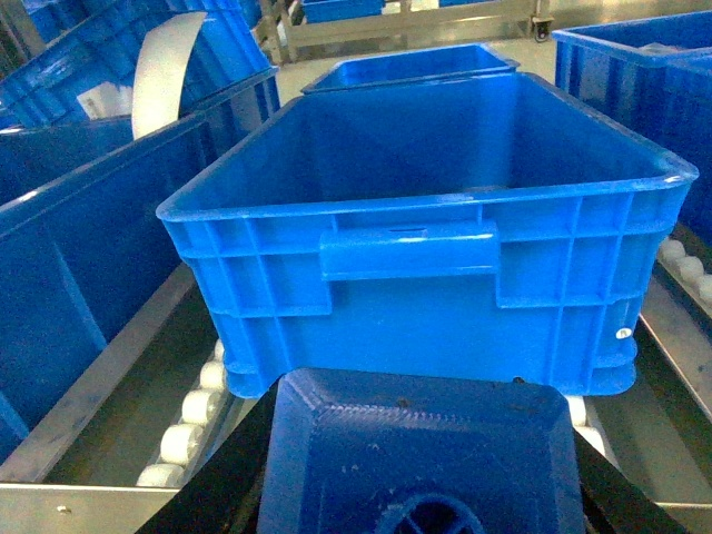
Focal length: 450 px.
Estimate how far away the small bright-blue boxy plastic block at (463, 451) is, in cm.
6.6
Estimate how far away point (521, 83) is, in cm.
57.9
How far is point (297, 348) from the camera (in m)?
0.326
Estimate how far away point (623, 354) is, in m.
0.304
